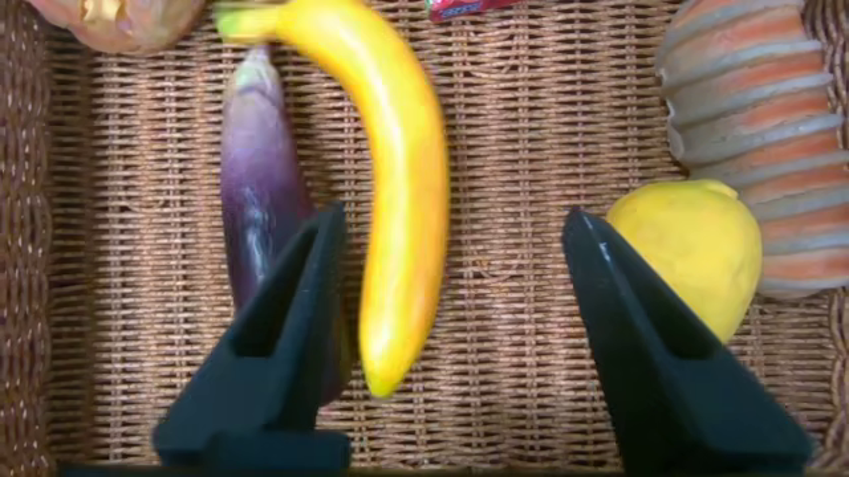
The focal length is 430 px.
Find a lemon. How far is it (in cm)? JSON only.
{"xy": [690, 252], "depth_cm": 15.1}
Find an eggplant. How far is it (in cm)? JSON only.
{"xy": [265, 172], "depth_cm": 16.7}
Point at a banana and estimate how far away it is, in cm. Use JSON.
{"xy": [397, 199], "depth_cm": 16.9}
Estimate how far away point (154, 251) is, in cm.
20.9
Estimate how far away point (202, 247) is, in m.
0.209
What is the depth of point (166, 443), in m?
0.065
